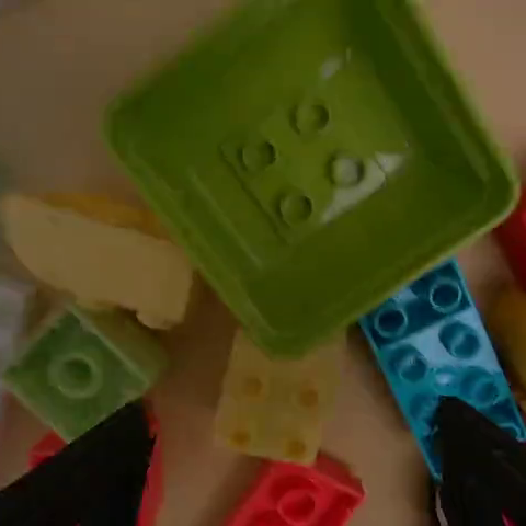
Q: Measure how far the red studded block at (300,493) sits above or below the gripper's centerline in the wrist view. (Unit: inches)
A: down 2.3 in
Q: Measure how far the open green plastic tub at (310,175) sits above or below the gripper's centerline in the wrist view. (Unit: inches)
A: up 1.8 in
Q: How long is a straight line from the fingertips to the blue studded brick? (Unit: inches)
A: approximately 2.1 in
Q: how far do I still have to push forward to be even with the red studded block at (300,493)
(Unit: inches)
A: approximately 1.0 in
Q: What's the along-axis gap between the gripper tips and the pale yellow studded block at (282,399)? (Unit: inches)
A: approximately 1.1 in
Q: How far ahead of the fingertips is the open green plastic tub, measured along the gripper's pointing direction? (Unit: inches)
A: approximately 1.5 in
